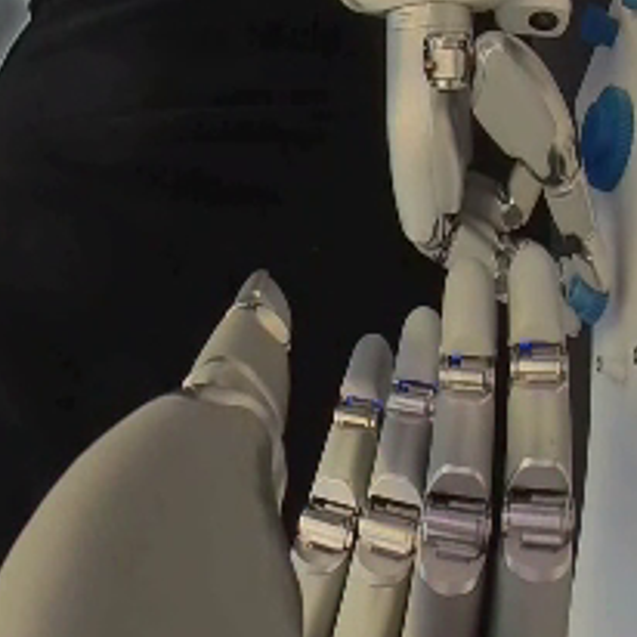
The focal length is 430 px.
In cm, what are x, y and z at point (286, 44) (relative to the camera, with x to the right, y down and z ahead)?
(-5.0, -44.2, 80.3)

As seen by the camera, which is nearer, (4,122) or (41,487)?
(41,487)

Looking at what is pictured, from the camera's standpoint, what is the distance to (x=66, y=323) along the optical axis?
65.3 centimetres

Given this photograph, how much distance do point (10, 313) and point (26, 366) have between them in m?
0.11

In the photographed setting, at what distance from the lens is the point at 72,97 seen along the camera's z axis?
0.85m

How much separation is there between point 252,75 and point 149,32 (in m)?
0.32

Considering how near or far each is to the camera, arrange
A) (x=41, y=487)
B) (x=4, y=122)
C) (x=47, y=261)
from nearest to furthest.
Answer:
(x=41, y=487) → (x=47, y=261) → (x=4, y=122)

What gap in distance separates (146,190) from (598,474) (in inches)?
29.00

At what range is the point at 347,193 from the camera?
0.68 metres

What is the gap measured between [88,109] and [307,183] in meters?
0.54

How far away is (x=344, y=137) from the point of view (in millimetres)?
713

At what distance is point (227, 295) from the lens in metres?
0.65

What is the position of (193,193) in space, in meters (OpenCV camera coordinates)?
(-0.209, -0.178, 0.707)

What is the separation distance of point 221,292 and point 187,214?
14.1 cm

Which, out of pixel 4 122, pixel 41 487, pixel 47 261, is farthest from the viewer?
pixel 4 122

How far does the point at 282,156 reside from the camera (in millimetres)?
711

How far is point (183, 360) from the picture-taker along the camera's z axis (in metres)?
0.61

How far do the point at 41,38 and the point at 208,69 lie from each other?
24.86 inches

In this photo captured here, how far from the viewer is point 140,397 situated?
1.979ft

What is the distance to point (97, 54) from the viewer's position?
35.00 inches

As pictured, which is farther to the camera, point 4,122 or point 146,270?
point 4,122

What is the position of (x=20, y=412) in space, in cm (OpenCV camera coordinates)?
(-51.7, 11.3, 60.7)
